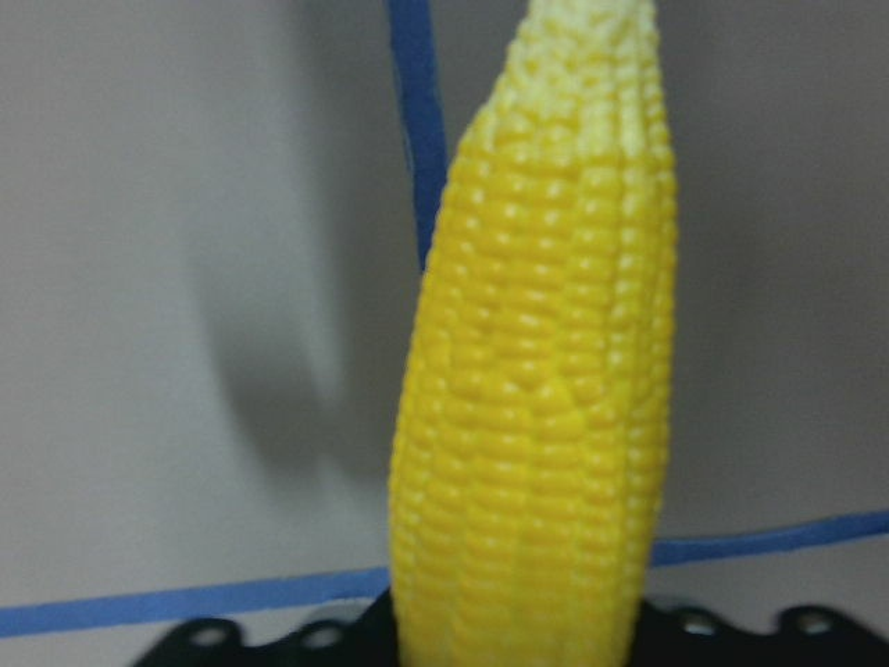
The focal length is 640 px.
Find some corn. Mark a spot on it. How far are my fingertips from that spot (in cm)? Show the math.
Where the fingertips would meet: at (498, 567), depth ~ 16.0 cm
Corn: at (529, 459), depth ~ 10.8 cm
Forward = object depth - fingertip depth = 10.8 - 16.0 = -5.2 cm
Right of the fingertips ~ 0.1 cm
Down from the fingertips ~ -3.7 cm
Distance = sqrt(forward**2 + right**2 + down**2) = sqrt((-5.2)**2 + 0.1**2 + (-3.7)**2) = 6.4 cm
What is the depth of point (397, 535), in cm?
12.2
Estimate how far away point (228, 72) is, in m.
0.152
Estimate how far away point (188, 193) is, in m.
0.159
